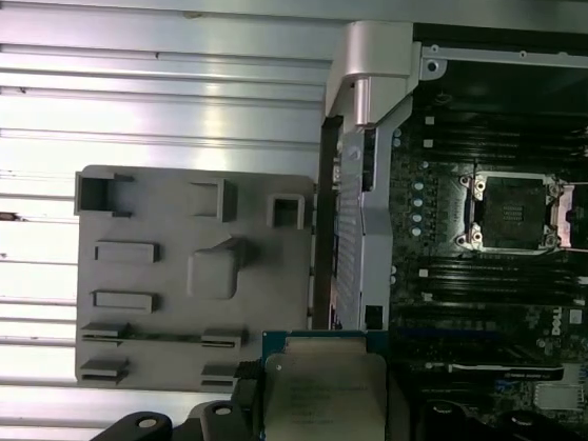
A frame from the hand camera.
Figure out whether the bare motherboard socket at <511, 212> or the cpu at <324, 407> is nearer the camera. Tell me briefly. Looks like the cpu.
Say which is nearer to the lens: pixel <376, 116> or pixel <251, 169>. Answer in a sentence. That would be pixel <376, 116>.
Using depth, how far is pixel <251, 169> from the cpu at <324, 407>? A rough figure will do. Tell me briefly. roughly 28 cm
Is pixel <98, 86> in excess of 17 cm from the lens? yes
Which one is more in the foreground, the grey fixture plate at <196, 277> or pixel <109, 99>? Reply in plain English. The grey fixture plate at <196, 277>, by the look of it.
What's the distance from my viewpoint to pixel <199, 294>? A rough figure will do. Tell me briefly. 26 cm or so.
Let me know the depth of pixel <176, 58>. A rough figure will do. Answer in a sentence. It's 39 cm away.
